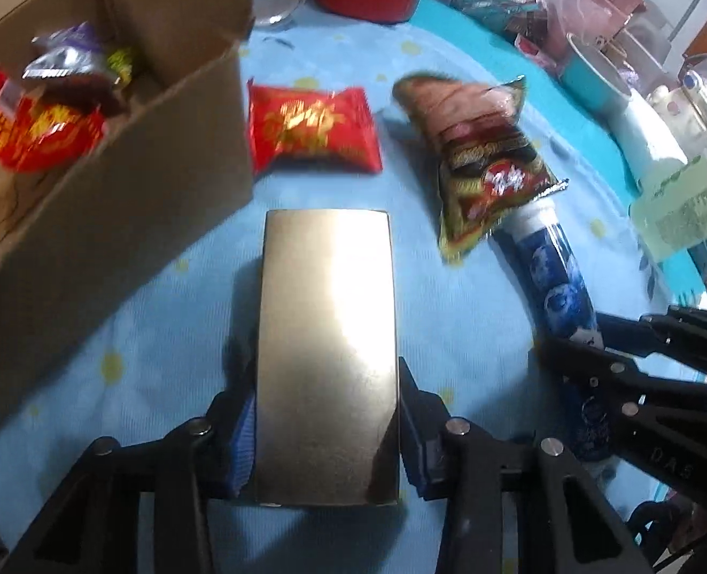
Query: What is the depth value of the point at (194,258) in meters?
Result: 0.134 m
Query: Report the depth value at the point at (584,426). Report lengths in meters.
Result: 0.127 m
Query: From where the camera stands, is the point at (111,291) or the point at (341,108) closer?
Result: The point at (111,291)
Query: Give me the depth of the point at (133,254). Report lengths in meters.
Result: 0.101 m
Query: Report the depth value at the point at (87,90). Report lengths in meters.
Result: 0.111 m
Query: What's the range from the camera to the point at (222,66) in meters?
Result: 0.068 m
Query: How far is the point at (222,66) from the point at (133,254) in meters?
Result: 0.074 m
